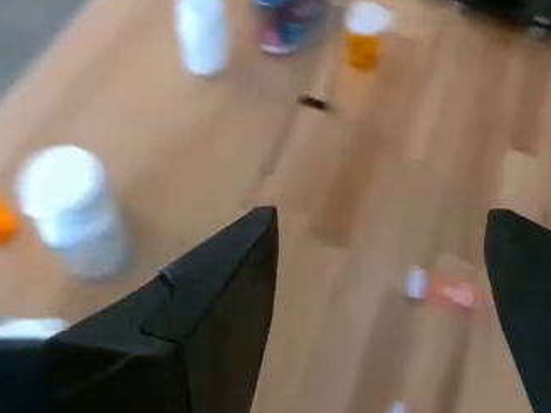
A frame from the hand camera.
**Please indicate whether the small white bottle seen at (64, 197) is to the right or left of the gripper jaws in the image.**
left

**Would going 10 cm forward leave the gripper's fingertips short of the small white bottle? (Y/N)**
Y

